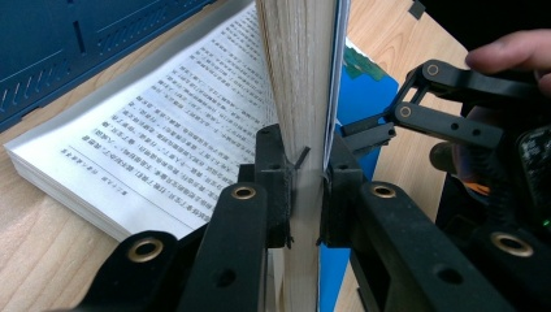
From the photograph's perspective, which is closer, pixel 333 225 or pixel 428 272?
pixel 428 272

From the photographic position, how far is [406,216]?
6.7 centimetres

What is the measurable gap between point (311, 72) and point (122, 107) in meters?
0.164

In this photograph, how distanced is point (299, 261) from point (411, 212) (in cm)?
4.6

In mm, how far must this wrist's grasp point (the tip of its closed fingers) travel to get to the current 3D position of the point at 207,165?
112

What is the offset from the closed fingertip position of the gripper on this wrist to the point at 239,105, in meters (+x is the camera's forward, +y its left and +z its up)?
(0.129, 0.035, 0.037)

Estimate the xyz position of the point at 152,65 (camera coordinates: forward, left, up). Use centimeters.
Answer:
(21.9, 9.6, 7.1)

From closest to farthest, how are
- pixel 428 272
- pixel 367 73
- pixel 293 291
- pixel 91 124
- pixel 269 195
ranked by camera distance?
1. pixel 428 272
2. pixel 269 195
3. pixel 293 291
4. pixel 91 124
5. pixel 367 73

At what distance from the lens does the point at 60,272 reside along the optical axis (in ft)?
0.524

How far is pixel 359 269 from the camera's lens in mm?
79

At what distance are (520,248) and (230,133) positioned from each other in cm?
18.9

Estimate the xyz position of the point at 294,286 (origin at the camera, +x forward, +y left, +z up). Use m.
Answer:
(0.103, -0.007, -0.048)

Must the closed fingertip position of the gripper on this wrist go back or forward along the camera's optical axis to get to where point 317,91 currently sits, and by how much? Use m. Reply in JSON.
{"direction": "back", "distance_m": 0.024}

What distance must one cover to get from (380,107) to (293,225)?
9.61 inches

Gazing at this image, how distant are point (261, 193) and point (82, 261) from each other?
0.152 m

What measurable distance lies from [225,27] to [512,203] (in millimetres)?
253

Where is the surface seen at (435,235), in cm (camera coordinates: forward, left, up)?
(6.0, -3.5, -1.7)

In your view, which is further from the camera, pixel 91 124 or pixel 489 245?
pixel 91 124

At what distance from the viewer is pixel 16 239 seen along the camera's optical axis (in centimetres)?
15.8

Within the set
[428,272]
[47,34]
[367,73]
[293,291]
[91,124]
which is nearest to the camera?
[428,272]

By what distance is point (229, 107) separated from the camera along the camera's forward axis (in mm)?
232

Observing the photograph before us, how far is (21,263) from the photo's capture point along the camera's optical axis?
155 mm

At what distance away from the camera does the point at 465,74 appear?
0.546ft

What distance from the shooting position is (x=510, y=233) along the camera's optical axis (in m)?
0.065

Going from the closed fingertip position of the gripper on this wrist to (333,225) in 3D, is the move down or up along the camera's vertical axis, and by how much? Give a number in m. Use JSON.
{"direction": "down", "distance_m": 0.026}

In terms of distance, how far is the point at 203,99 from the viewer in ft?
0.738
